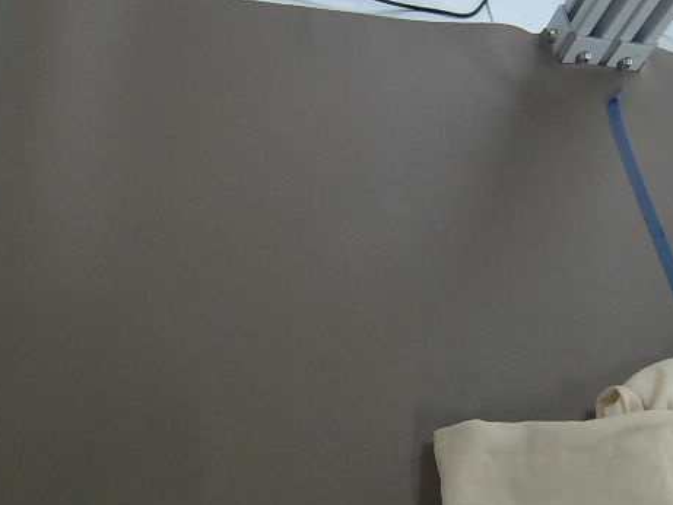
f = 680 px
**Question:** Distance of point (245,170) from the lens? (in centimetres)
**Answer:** 35.7 centimetres.

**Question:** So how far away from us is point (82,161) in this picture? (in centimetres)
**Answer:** 33.8 centimetres.

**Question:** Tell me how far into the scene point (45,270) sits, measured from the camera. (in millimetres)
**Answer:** 303 millimetres.

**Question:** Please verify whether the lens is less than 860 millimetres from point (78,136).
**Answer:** Yes.

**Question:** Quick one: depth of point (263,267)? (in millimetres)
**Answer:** 327 millimetres.

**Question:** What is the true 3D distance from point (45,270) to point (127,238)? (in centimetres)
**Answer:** 3.8 centimetres.

